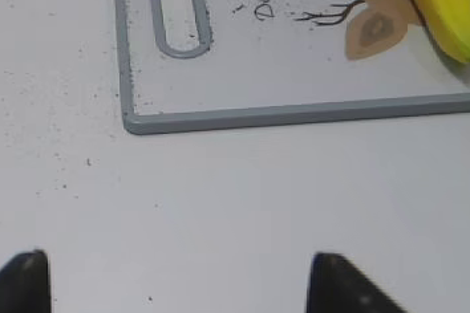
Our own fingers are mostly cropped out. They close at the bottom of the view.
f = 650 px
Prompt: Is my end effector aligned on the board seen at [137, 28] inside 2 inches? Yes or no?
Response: Yes.

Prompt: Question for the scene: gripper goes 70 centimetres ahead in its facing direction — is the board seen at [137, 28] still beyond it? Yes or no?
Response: No.

